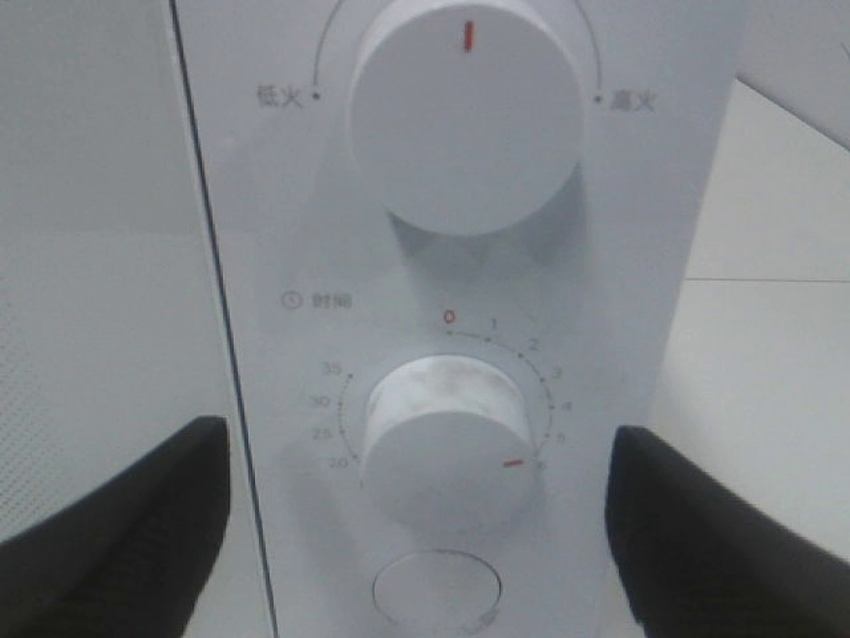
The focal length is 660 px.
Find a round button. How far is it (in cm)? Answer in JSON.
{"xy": [438, 590], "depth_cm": 18.2}
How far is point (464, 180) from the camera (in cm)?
10.3
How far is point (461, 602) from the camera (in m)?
0.18
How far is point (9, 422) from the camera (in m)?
0.14
